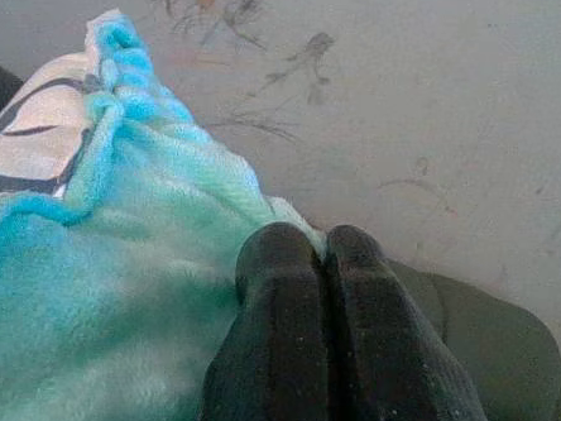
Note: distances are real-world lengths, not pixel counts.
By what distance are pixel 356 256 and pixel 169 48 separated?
0.699m

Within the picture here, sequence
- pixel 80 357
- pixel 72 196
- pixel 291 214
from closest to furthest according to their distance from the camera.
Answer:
pixel 80 357 → pixel 72 196 → pixel 291 214

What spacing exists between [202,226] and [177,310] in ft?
0.086

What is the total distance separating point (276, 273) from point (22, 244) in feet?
0.133

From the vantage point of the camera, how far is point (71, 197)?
9.6 cm

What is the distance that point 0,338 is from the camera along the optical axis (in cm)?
6.9

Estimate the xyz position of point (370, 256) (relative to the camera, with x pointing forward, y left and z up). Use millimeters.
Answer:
(86, -15, -8)

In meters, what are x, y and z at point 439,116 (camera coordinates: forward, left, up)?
(0.823, -0.256, 0.150)

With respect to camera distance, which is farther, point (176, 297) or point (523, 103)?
point (523, 103)

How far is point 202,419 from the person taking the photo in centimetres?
6.0

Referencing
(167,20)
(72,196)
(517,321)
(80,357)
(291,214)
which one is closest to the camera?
(80,357)

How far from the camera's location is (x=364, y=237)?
0.308 ft

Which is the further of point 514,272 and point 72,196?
point 514,272

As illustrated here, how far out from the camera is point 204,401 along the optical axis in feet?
0.203

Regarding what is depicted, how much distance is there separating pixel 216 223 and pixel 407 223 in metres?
0.797

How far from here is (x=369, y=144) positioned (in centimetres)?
82.1

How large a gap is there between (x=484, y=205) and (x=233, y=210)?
0.853 metres

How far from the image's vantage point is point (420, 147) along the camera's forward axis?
0.837 metres

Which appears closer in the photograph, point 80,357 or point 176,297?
point 80,357

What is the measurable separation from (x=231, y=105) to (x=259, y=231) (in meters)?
0.693

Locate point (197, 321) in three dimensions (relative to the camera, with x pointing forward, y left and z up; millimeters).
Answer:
(97, 16, -21)

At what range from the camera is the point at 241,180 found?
4.96 inches

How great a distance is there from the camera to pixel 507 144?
33.81 inches
